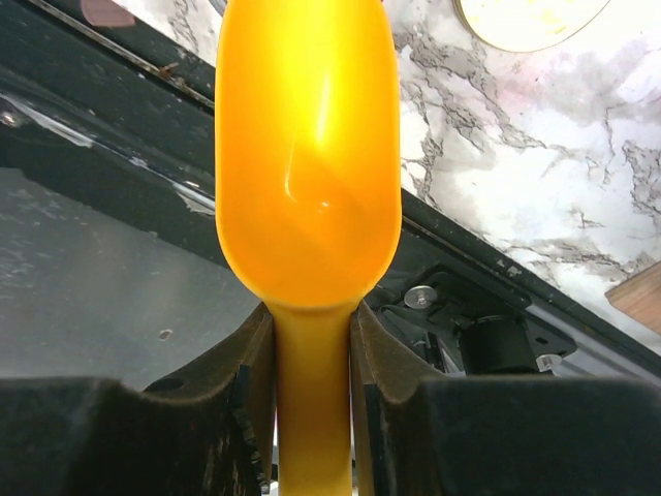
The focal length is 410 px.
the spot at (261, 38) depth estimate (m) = 0.13
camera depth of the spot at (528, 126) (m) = 0.26
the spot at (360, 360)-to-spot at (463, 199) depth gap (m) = 0.21
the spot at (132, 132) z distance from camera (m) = 0.27
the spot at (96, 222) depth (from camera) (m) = 0.33
